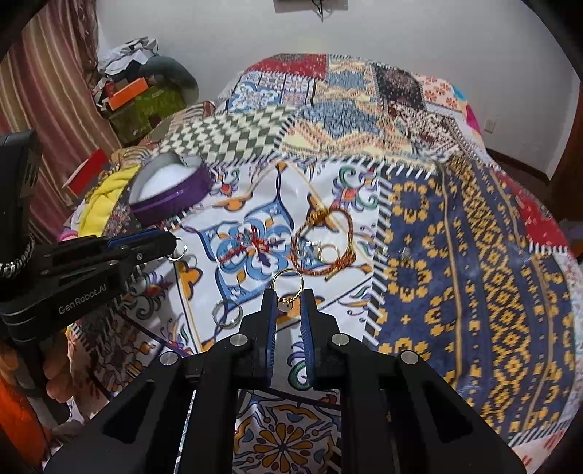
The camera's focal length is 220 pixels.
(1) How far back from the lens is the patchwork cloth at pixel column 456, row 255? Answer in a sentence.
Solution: The patchwork cloth at pixel column 456, row 255 sits 139mm from the camera.
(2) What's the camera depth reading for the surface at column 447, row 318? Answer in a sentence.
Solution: The distance between the lens and the surface at column 447, row 318 is 113mm.
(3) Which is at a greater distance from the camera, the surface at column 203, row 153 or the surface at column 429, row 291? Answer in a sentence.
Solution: For the surface at column 203, row 153 versus the surface at column 429, row 291, the deeper object is the surface at column 203, row 153.
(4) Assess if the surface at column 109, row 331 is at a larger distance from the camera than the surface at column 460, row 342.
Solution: Yes
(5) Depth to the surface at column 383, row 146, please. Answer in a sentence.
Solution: From the viewpoint of this photo, the surface at column 383, row 146 is 225mm away.
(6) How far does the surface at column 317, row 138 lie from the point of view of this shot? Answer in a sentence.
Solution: Along the camera's viewing axis, the surface at column 317, row 138 is 236mm out.
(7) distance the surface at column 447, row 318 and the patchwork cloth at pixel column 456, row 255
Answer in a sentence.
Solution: The 3D distance between the surface at column 447, row 318 and the patchwork cloth at pixel column 456, row 255 comes to 54mm.
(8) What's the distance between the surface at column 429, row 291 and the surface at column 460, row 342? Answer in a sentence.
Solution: The direct distance between the surface at column 429, row 291 and the surface at column 460, row 342 works out to 56mm.
